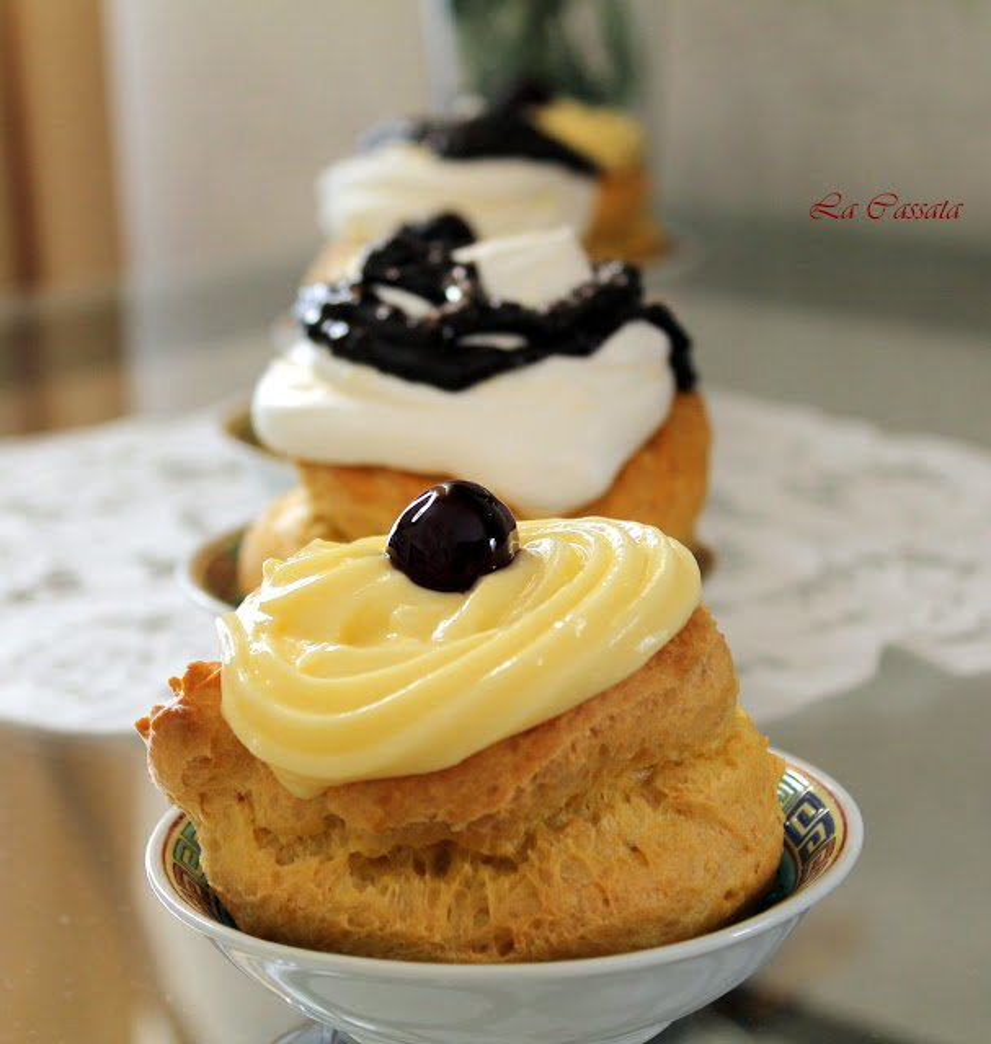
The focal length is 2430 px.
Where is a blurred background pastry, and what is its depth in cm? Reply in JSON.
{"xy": [479, 392], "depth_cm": 47.7}
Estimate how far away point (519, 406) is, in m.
0.476
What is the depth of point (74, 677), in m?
0.494
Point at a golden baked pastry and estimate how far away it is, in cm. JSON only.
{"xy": [497, 824], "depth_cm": 30.7}
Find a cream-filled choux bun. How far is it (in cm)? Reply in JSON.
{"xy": [475, 746], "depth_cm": 30.3}
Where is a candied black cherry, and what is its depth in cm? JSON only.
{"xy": [453, 537], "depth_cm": 32.2}
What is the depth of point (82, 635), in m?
0.525
